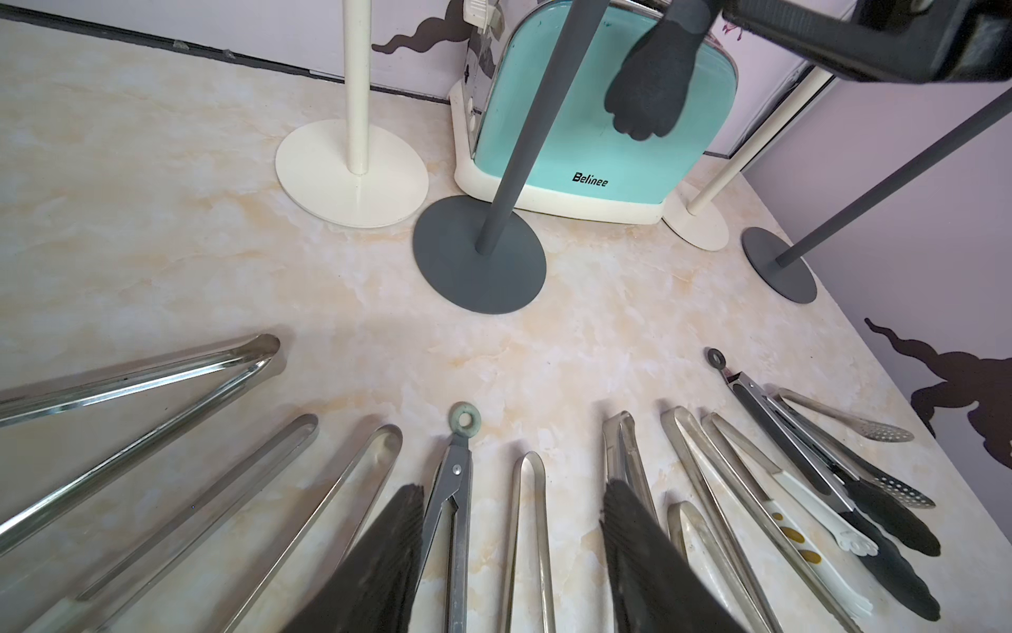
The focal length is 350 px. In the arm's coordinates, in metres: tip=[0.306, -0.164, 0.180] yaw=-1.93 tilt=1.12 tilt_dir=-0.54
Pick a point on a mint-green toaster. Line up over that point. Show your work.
Mint-green toaster: pixel (606, 176)
Spot straight below the gripper: (421, 543)
Offset right in the image ≈ 0.145 m
Offset up in the image ≈ 0.314 m
Image right, in the arm's axes = (cos(yaw), sin(yaw)) = (cos(-1.93), sin(-1.93)) = (-0.352, -0.936)
Image up, in the arm's axes = (-sin(yaw), cos(yaw)) = (0.936, -0.352)
Move = offset right × image right + offset up × image up = 0.145 × (-0.352, -0.936) + 0.314 × (0.936, -0.352) = (0.243, -0.246) m
New position = tip + move = (0.306, -0.164) + (0.243, -0.246) = (0.549, -0.410) m
Length of the move = √(0.243² + (-0.246)²) = 0.346 m
Lined up before moving (within 0.02 m)? 0.346 ≥ 0.02, so no
